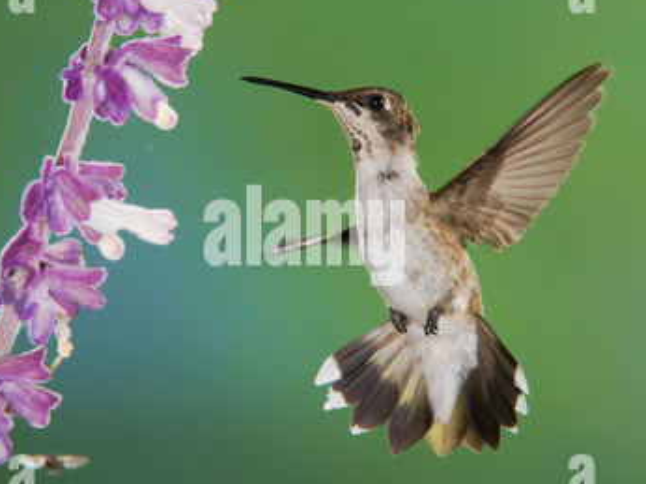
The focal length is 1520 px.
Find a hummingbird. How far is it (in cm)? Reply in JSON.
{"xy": [437, 266], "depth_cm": 33.2}
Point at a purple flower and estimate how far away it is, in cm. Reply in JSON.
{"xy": [90, 208], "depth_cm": 24.5}
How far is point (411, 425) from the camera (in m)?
0.33
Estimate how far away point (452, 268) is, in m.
0.33
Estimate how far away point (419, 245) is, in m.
0.33
